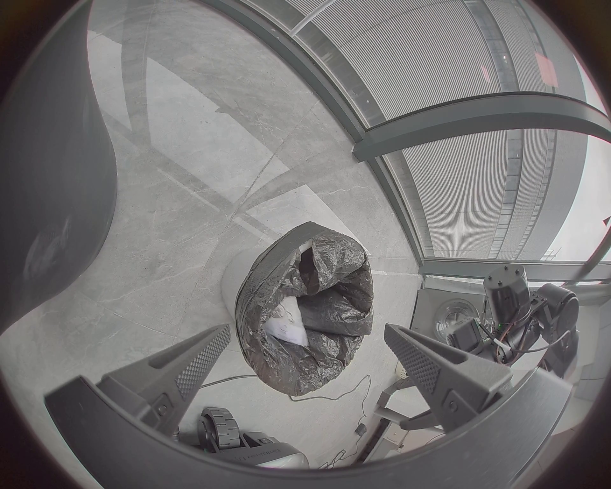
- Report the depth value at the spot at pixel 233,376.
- 0.340 m
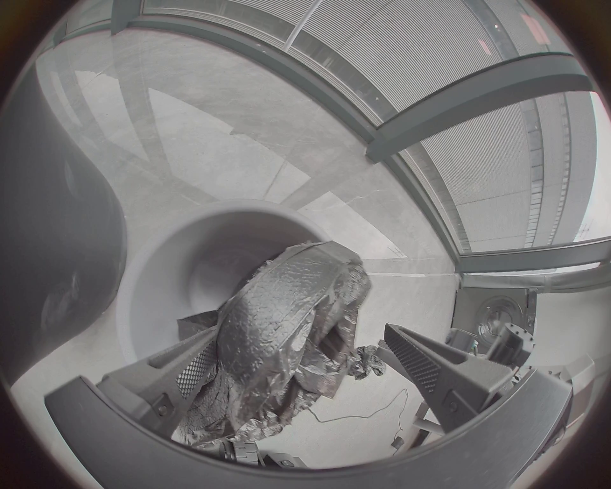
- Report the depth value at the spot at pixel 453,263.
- 1.239 m
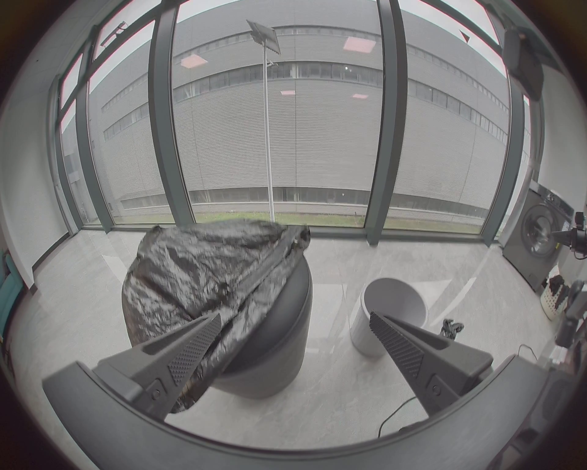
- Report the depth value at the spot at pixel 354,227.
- 1.169 m
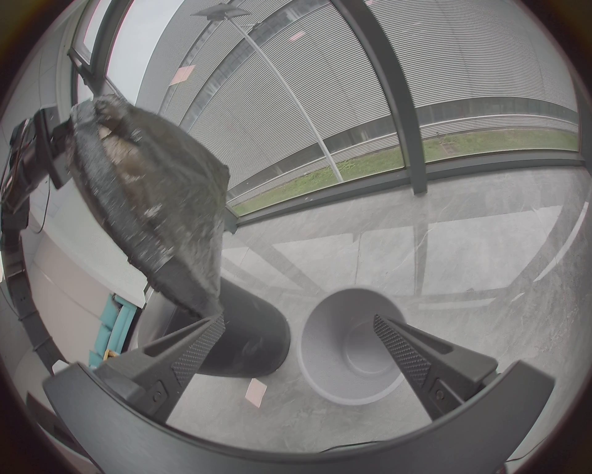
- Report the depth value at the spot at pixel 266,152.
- 0.825 m
